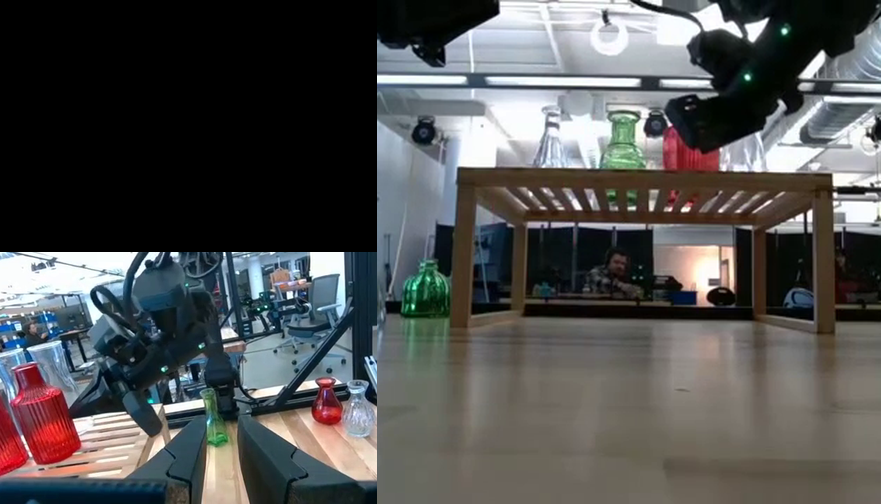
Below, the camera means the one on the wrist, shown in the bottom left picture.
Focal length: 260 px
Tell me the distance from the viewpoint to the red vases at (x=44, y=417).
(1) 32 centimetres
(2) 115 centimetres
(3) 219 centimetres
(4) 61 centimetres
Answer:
(1)
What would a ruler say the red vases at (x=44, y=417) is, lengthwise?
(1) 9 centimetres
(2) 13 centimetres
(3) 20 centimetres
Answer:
(2)
